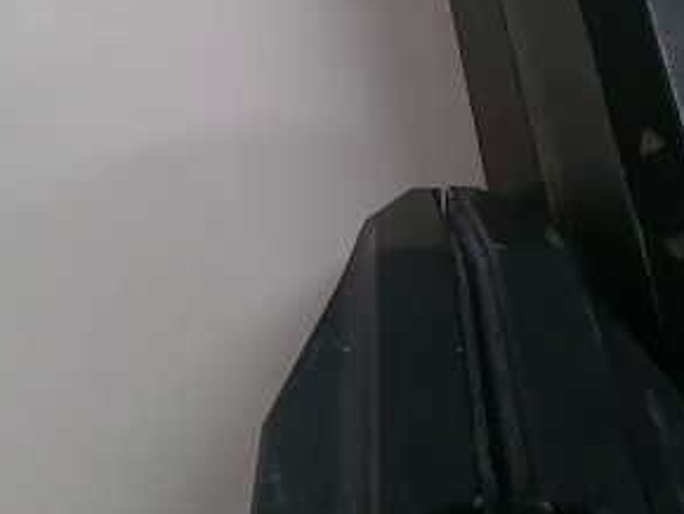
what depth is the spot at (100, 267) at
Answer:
100 millimetres
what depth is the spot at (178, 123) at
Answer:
106 millimetres
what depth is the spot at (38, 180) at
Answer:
101 millimetres
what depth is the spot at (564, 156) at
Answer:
86 millimetres
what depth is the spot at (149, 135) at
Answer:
105 millimetres
